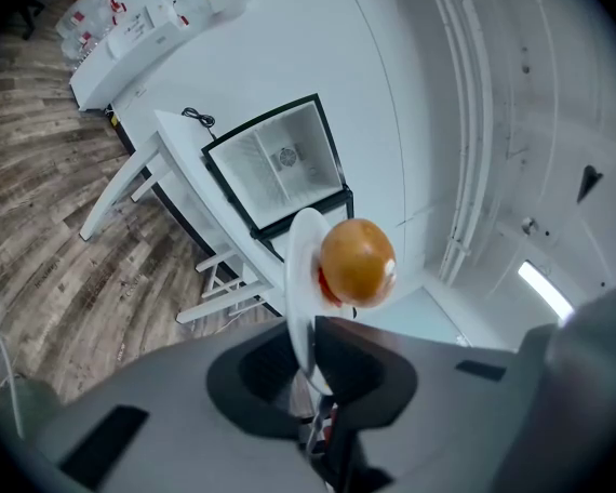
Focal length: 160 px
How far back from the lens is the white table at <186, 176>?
402 millimeters
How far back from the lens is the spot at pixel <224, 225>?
521 millimeters
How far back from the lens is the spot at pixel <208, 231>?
1280 millimeters
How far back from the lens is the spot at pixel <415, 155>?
1357 millimeters
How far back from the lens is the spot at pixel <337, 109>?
997 millimeters
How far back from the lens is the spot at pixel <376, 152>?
1275 millimeters
